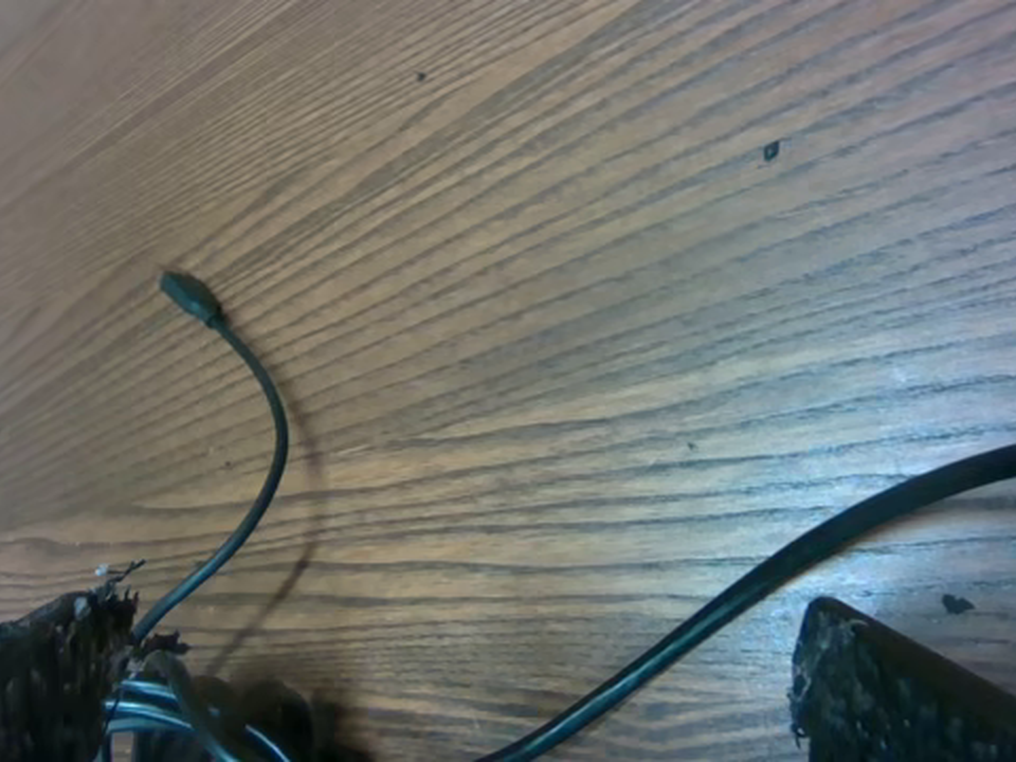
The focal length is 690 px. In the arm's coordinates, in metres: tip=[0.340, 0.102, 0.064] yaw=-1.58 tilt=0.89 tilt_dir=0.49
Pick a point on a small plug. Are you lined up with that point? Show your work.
Small plug: at (185, 288)
Where the gripper would land if lowered vertically: (633, 622)
Gap right in the image ≈ -0.170 m
Gap up in the image ≈ 0.121 m
Image right, in the arm's axes = (cos(yaw), sin(yaw)) = (cos(-1.58), sin(-1.58)) = (-0.009, -1.000)
Image up, in the arm's axes = (-sin(yaw), cos(yaw)) = (1.000, -0.009)
Move = gap right · image right + gap up · image up = -0.170 · (-0.009, -1.000) + 0.121 · (1.000, -0.009) = (0.123, 0.169) m
Goal = tip + move = (0.340, 0.102) + (0.123, 0.169) = (0.463, 0.271) m
Distance to move = √(0.123² + 0.169²) = 0.209 m
Lined up (within 0.02 m)? 0.209 ≥ 0.02, so no
